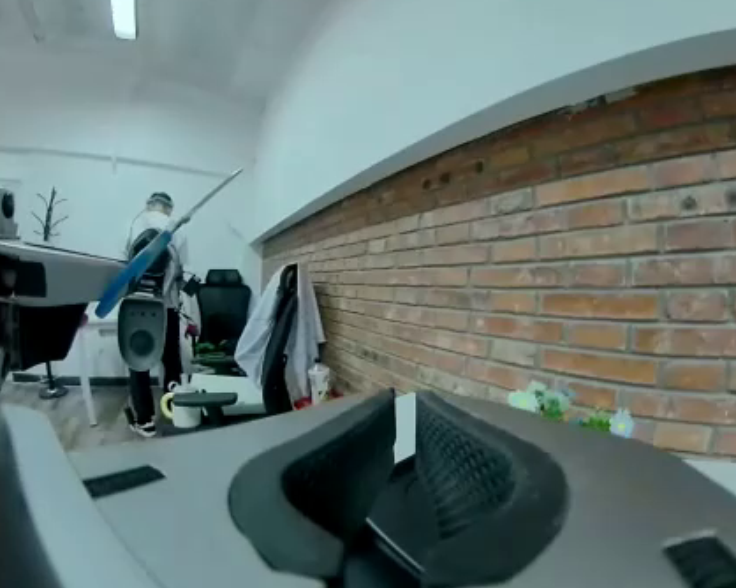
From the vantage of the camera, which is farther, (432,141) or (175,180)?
(175,180)

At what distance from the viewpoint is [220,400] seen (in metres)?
0.98

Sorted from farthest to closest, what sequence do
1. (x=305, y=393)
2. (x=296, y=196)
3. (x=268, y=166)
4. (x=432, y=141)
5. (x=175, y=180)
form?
1. (x=175, y=180)
2. (x=268, y=166)
3. (x=296, y=196)
4. (x=305, y=393)
5. (x=432, y=141)

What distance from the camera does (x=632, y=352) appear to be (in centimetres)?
35.0

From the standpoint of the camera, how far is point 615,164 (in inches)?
13.56

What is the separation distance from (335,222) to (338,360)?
68.8cm

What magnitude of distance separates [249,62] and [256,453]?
3.52 m

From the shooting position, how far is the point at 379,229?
1.01 metres

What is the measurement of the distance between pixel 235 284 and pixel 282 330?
1.90 meters

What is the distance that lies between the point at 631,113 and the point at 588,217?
0.24 m

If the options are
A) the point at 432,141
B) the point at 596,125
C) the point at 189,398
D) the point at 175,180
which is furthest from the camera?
the point at 175,180

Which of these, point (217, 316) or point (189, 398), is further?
point (217, 316)

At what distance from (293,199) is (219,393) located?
106.0 cm

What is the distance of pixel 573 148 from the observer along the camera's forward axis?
0.41m

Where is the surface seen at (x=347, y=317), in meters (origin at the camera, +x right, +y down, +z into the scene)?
(-0.093, 0.109, 1.221)

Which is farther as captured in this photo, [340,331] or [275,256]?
[275,256]

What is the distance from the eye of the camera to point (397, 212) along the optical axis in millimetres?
913

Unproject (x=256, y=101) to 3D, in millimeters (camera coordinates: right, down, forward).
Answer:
(-1543, -2447, 2837)

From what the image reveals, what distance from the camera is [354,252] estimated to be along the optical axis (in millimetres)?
1163

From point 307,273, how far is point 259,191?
1.63 meters

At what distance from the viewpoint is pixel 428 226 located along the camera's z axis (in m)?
0.79

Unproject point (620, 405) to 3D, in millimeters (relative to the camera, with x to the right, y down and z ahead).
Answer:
(469, 235, 364)

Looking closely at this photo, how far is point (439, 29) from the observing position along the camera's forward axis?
50.1 cm
